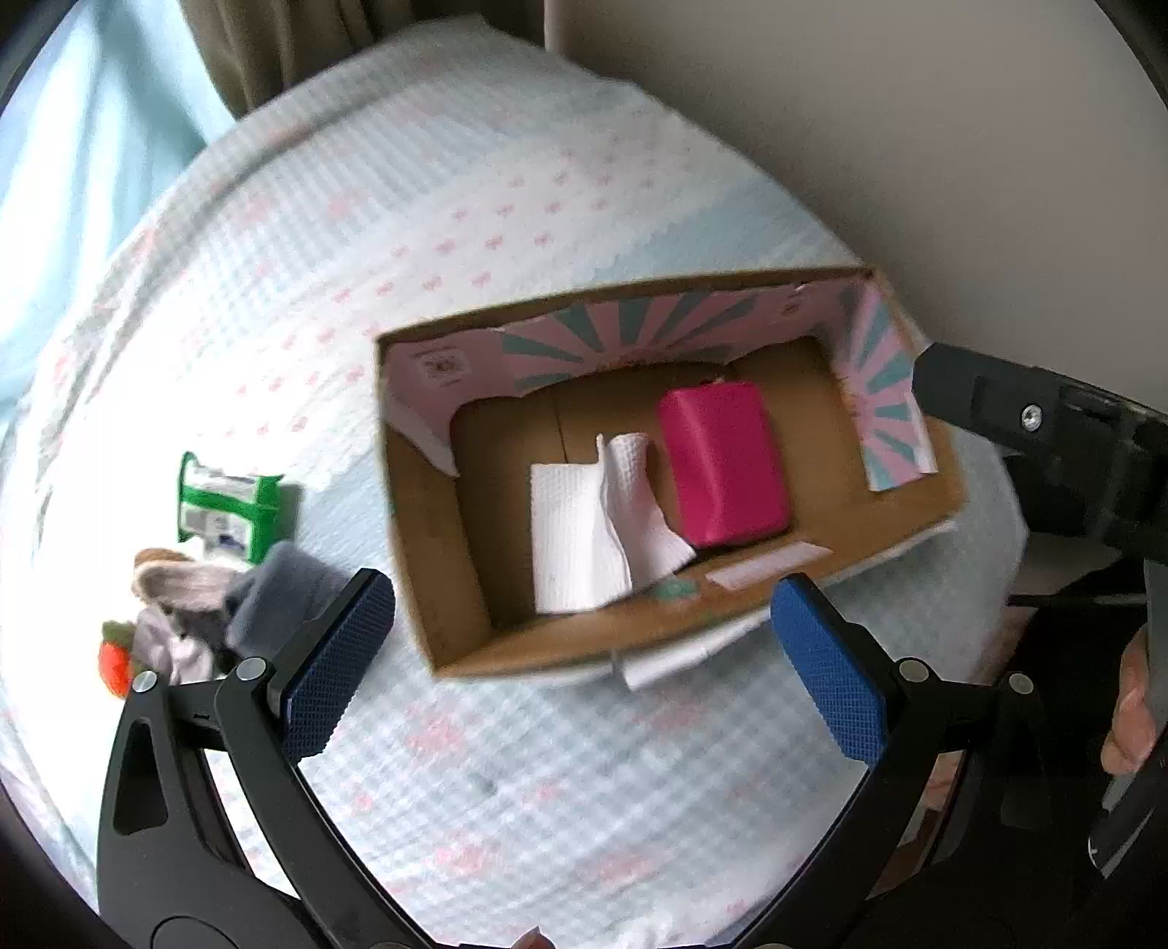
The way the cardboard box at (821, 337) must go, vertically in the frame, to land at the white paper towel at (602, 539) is down.
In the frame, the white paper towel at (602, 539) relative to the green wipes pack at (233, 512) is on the right.
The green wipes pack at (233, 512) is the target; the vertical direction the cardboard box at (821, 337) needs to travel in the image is down.
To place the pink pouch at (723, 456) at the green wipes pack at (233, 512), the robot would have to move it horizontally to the left in the image.
